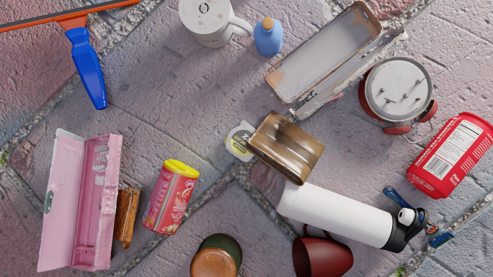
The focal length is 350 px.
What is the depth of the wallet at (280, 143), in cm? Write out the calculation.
Opposite edges: (258, 127), (313, 167)
Physical size across the view: about 12.0 cm
Size in pixels = sqrt((313 - 258)^2 + (167 - 127)^2) = 68 px
Distance from the camera = focal length * physical size / size in pixels = 350 * 12.0 / 68 = 61.8 cm
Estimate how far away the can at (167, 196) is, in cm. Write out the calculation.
Opposite edges: (183, 163), (156, 232)
Physical size across the view: about 13.4 cm
Size in pixels = sqrt((183 - 156)^2 + (232 - 163)^2) = 74 px
Distance from the camera = focal length * physical size / size in pixels = 350 * 13.4 / 74 = 63.4 cm
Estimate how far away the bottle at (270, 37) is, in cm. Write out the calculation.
Opposite edges: (268, 16), (268, 57)
Physical size across the view: about 6.7 cm
Size in pixels = 57 - 16 = 41 px
Distance from the camera = focal length * physical size / size in pixels = 350 * 6.7 / 41 = 57.2 cm
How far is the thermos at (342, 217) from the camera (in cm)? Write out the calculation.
Opposite edges: (280, 197), (423, 228)
Physical size across the view: about 25.1 cm
Size in pixels = sqrt((423 - 280)^2 + (228 - 197)^2) = 146 px
Distance from the camera = focal length * physical size / size in pixels = 350 * 25.1 / 146 = 60.2 cm
